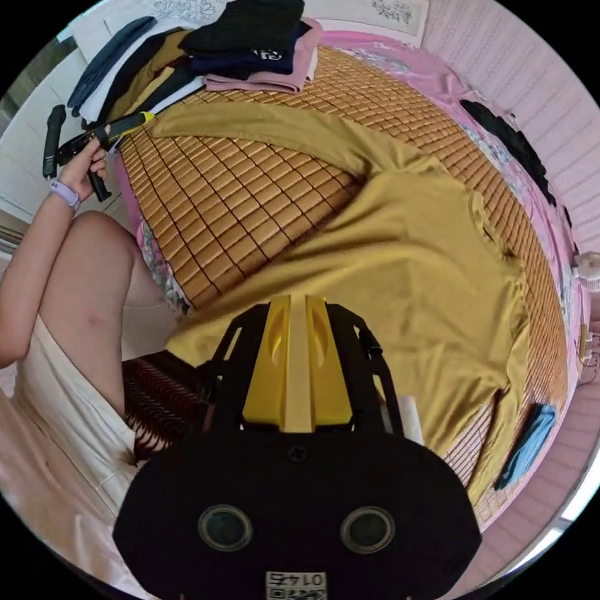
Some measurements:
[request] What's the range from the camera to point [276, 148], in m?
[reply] Approximately 0.289 meters.
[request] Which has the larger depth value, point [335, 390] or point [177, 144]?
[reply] Point [177, 144].
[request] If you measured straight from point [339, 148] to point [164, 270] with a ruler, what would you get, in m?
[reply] Approximately 0.374 meters.
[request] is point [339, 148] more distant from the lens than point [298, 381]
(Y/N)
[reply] Y.
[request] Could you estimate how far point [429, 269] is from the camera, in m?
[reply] Approximately 0.284 meters.
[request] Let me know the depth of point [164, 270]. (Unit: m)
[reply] Approximately 0.269 meters.
